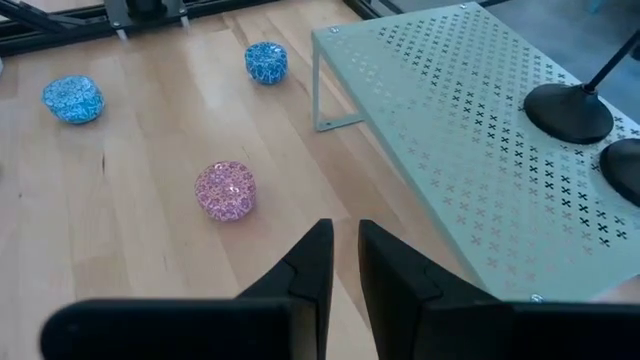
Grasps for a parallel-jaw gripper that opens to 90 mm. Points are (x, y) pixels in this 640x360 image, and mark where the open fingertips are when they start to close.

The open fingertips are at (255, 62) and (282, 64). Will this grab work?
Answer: No

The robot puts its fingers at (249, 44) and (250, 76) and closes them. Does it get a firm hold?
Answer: No

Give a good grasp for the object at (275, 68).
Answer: [[240, 72], [294, 68]]

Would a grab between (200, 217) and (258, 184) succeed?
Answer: Yes

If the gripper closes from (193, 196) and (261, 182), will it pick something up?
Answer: Yes

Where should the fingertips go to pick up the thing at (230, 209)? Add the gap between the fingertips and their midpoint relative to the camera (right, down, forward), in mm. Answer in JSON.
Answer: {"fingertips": [[192, 210], [264, 186]], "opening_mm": 83, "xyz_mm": [-100, 23, 364]}

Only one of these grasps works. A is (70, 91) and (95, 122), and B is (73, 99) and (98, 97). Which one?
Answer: A

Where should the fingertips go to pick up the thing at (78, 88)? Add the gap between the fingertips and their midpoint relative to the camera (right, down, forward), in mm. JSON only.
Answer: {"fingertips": [[47, 120], [111, 93]], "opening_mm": 83, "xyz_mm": [-322, -96, 437]}

